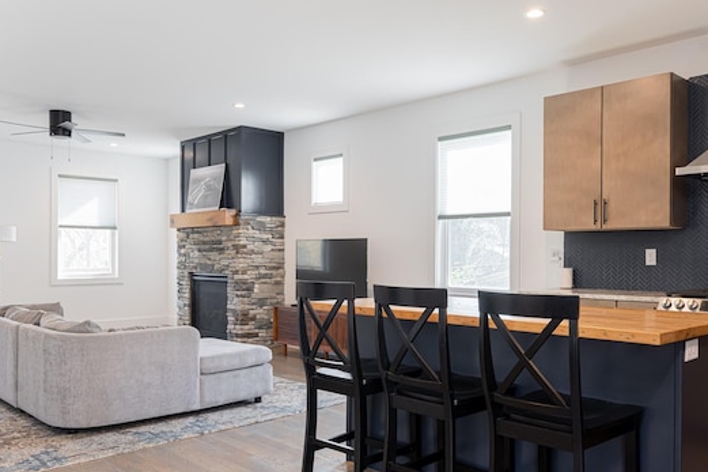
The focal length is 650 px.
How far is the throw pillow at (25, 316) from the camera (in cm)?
498.8
